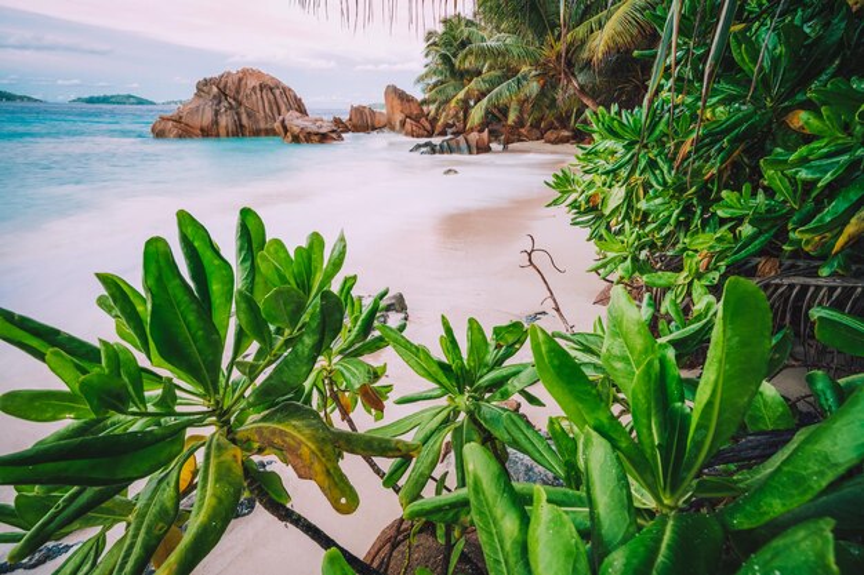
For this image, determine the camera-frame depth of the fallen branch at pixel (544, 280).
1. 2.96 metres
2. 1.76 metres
2. 1.76 metres
